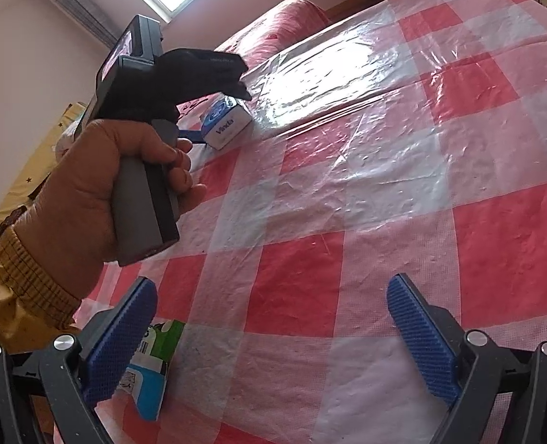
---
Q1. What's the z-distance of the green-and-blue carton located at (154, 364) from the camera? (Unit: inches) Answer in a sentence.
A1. Seen from the camera, the green-and-blue carton located at (154, 364) lies at a depth of 6.5 inches.

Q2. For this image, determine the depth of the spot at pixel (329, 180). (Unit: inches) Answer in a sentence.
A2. Along the camera's viewing axis, the spot at pixel (329, 180) is 7.0 inches out.

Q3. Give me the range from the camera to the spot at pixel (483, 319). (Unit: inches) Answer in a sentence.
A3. The depth at the spot at pixel (483, 319) is 3.4 inches.

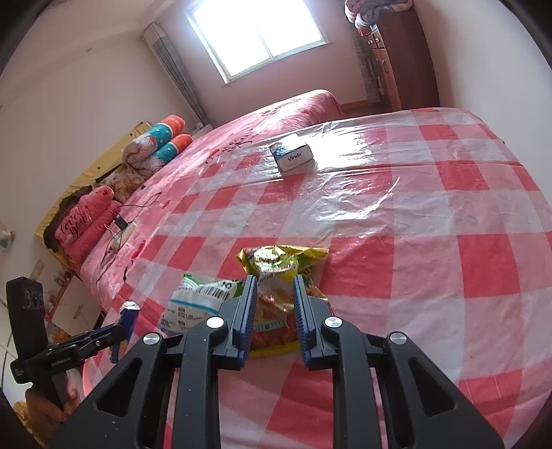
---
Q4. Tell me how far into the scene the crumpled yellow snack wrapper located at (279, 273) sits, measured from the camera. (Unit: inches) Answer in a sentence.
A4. The crumpled yellow snack wrapper located at (279, 273) appears at a camera distance of 5.8 inches.

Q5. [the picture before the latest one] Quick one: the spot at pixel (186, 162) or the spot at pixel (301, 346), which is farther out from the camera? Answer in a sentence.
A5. Between the spot at pixel (186, 162) and the spot at pixel (301, 346), the one that lies farther from the camera is the spot at pixel (186, 162).

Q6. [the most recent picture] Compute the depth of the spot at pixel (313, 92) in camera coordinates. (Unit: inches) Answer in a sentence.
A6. Relative to the camera, the spot at pixel (313, 92) sits at a depth of 51.5 inches.

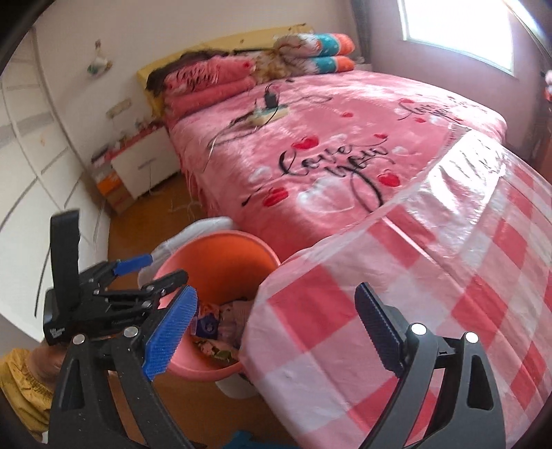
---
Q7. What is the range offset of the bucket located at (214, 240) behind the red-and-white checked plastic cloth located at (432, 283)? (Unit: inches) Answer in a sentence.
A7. The bucket located at (214, 240) is farther from the camera than the red-and-white checked plastic cloth located at (432, 283) by 7.3 inches.

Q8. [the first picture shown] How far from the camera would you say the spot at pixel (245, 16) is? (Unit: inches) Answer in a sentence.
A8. The spot at pixel (245, 16) appears at a camera distance of 83.6 inches.

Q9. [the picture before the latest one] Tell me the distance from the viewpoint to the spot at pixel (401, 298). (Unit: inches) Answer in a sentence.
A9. The spot at pixel (401, 298) sits 4.9 inches from the camera.

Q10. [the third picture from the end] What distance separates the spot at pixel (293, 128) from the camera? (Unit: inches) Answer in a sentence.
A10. The spot at pixel (293, 128) lies at roughly 9.2 inches from the camera.

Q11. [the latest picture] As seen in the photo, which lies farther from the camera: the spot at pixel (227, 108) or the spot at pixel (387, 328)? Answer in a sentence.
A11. Of the spot at pixel (227, 108) and the spot at pixel (387, 328), the one sitting further away is the spot at pixel (227, 108).

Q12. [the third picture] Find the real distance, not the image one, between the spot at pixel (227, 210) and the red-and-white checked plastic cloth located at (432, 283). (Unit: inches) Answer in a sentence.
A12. The distance from the spot at pixel (227, 210) to the red-and-white checked plastic cloth located at (432, 283) is 17.8 inches.

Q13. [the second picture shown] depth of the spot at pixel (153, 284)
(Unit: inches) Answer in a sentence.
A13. The spot at pixel (153, 284) sits 10.4 inches from the camera.

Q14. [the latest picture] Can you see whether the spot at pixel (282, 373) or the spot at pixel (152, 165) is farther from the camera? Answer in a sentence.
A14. Of the spot at pixel (282, 373) and the spot at pixel (152, 165), the more remote from the camera is the spot at pixel (152, 165).

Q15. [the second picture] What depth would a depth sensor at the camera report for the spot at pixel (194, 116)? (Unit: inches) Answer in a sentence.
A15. The distance between the camera and the spot at pixel (194, 116) comes out to 105.5 inches.

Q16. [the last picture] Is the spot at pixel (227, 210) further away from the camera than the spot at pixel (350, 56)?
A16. No

